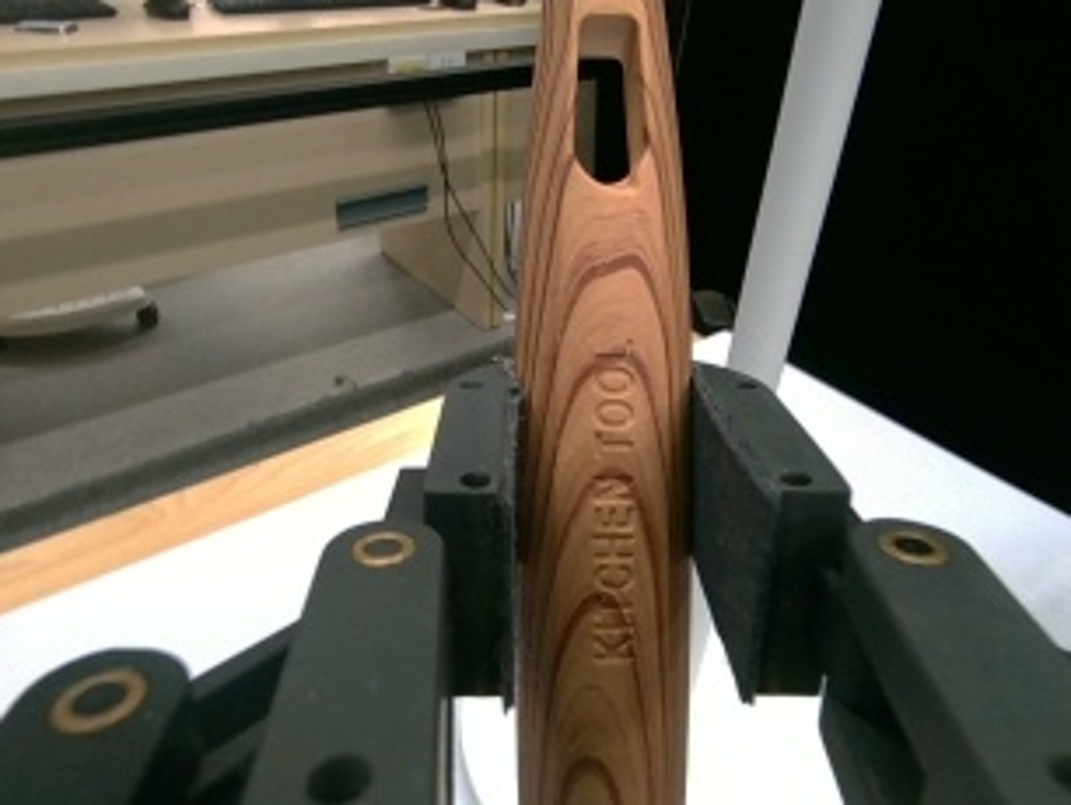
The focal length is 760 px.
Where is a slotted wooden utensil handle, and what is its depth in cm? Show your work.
Pixel: (603, 400)
Opposite edges: (523, 391), (687, 391)
Apparent size = 687 - 523 = 164 px
Real size ≈ 2.1 cm
Depth = focal length × real size / apparent size = 760 × 2.1 / 164 = 9.7 cm
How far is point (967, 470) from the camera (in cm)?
55.4
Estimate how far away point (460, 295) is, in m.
2.02
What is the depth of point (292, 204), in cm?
151.8
